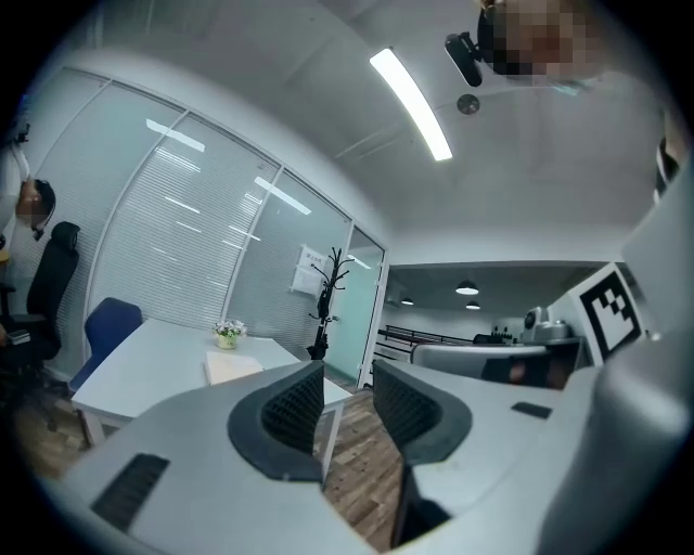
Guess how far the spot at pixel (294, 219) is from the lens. The spot at pixel (294, 219) sits about 60.1in away.
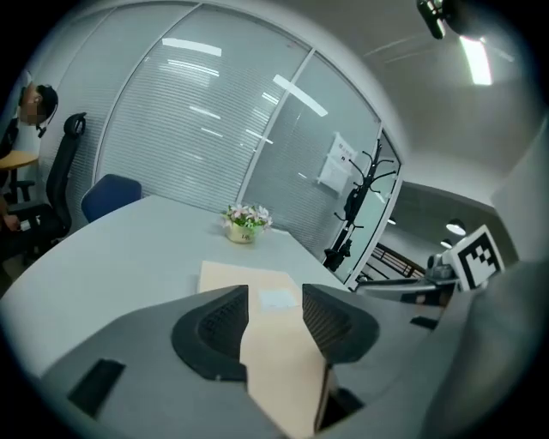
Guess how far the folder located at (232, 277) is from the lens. The folder located at (232, 277) sits about 10.0in away.
